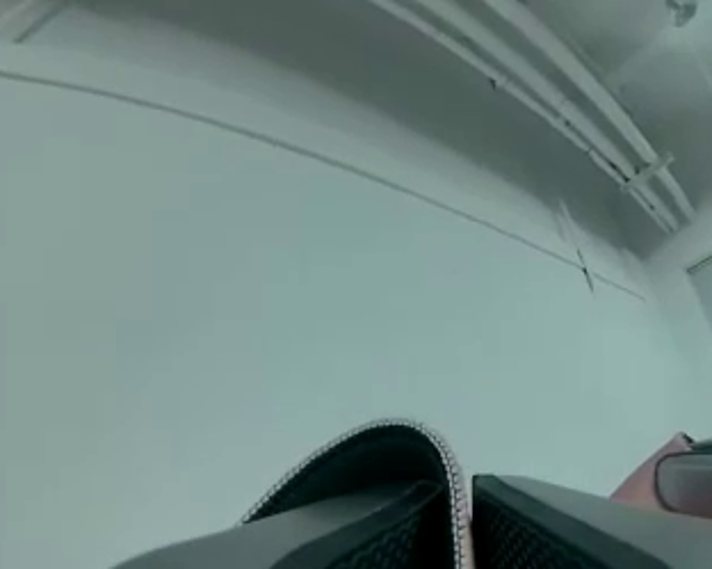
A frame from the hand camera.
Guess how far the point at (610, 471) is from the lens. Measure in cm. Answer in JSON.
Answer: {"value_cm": 84.0}
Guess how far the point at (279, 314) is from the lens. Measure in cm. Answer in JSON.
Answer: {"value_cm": 69.3}
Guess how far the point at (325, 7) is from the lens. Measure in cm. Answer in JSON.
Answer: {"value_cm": 160.2}
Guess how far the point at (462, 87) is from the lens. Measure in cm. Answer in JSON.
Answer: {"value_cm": 192.7}
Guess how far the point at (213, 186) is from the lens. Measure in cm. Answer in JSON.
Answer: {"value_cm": 77.8}
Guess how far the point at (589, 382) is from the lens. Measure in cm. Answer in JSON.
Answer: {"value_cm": 103.1}
